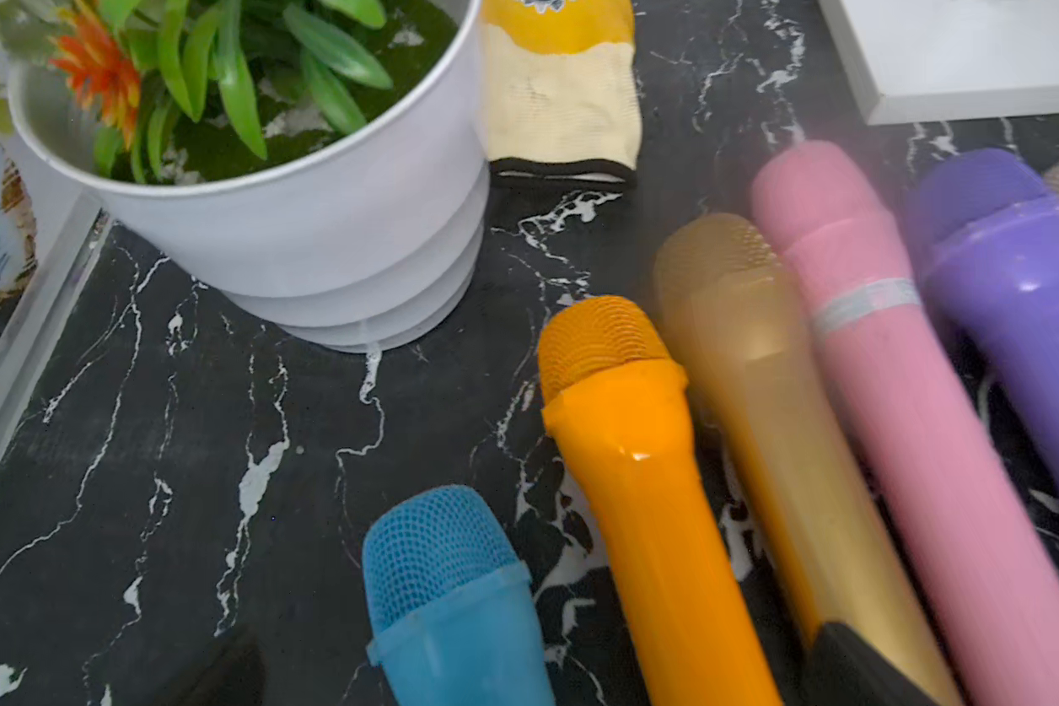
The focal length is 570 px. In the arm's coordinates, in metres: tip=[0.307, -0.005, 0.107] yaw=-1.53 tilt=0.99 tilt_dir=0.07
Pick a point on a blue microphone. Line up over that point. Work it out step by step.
Blue microphone: pixel (473, 672)
Where the gripper would land: (553, 667)
Gap right in the picture ~ -0.020 m
Gap up in the picture ~ -0.002 m
Picture right, in the arm's axes = (cos(yaw), sin(yaw)) = (cos(-1.53), sin(-1.53)) = (0.041, -0.999)
Picture up, in the arm's axes = (-sin(yaw), cos(yaw)) = (0.999, 0.041)
Move = gap right * picture right + gap up * picture up = -0.020 * (0.041, -0.999) + (-0.002) * (0.999, 0.041) = (-0.003, 0.020) m
Target = tip + move = (0.307, -0.005) + (-0.003, 0.020) = (0.304, 0.015) m
Length of the move = sqrt((-0.003)**2 + 0.020**2) = 0.02022 m
Lined up already (within 0.02 m)? 0.02022 >= 0.02, so no
